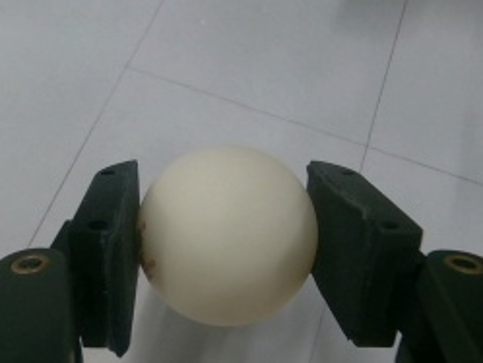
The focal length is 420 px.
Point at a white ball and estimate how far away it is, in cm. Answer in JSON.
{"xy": [227, 233], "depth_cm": 7.3}
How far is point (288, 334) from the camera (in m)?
0.123
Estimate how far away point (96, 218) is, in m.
0.071
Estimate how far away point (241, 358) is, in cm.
12.1
